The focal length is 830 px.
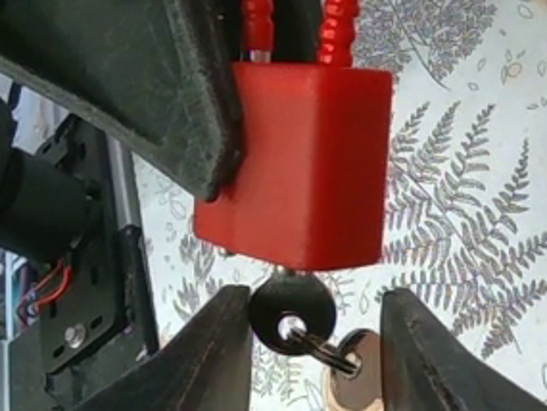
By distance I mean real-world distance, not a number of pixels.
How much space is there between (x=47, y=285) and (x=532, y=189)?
0.331m

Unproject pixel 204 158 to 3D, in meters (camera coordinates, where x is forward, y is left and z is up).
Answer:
(0.130, 0.011, 0.007)

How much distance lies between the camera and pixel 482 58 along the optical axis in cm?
39.7

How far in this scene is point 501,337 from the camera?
33.1cm

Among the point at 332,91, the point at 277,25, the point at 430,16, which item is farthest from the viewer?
the point at 430,16

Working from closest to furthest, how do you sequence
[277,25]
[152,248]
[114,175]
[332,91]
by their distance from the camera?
[332,91]
[277,25]
[152,248]
[114,175]

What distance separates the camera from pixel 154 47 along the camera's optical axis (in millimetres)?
138

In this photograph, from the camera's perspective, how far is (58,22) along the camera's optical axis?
0.157m

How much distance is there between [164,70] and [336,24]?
31 millimetres

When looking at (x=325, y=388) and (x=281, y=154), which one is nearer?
(x=281, y=154)

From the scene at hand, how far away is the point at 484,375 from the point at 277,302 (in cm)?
4.7

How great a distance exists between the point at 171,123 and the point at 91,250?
0.414m

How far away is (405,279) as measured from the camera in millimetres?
375

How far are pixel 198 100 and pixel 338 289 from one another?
278 millimetres

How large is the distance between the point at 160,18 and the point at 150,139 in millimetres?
20

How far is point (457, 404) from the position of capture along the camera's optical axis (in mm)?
89

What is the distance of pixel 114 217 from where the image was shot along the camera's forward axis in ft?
1.769

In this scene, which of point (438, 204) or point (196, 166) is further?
point (438, 204)

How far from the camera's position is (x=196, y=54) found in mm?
129

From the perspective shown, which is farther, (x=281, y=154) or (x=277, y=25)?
(x=277, y=25)

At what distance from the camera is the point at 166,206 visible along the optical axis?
0.520 metres

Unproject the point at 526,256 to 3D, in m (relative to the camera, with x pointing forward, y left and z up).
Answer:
(0.338, -0.105, -0.021)

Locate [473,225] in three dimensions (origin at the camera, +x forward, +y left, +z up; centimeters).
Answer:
(36.2, -8.8, -0.9)
